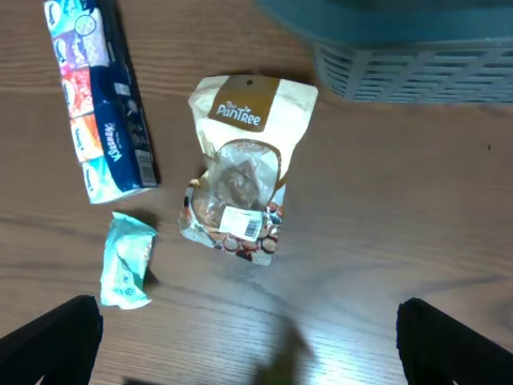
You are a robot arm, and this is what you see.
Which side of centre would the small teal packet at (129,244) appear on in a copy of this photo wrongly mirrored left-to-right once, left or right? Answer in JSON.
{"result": "right"}
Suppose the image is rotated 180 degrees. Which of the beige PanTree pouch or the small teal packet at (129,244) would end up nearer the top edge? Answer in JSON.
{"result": "the small teal packet"}
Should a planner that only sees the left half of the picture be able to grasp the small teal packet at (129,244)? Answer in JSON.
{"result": "yes"}
